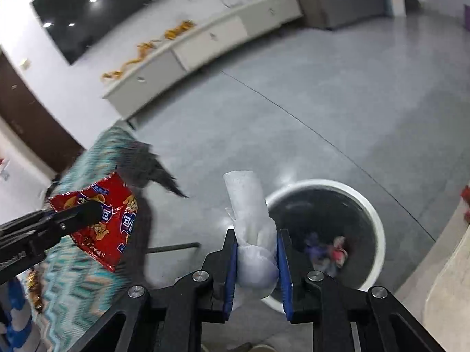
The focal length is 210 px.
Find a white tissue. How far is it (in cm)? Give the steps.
Pixel: (255, 228)
Endpoints: (236, 239), (276, 236)
Size in the image = √((276 - 236)² + (239 - 236)²) = 40 px
Physical size ≈ 2.1 cm
Distance = focal length · physical size / size in the image = 210 · 2.1 / 40 = 11.0 cm
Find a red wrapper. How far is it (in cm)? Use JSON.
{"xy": [104, 239], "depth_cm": 13.4}
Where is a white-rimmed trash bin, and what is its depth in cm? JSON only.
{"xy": [329, 208], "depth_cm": 42.2}
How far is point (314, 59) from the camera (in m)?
1.175
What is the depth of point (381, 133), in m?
0.705
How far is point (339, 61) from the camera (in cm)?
107.9
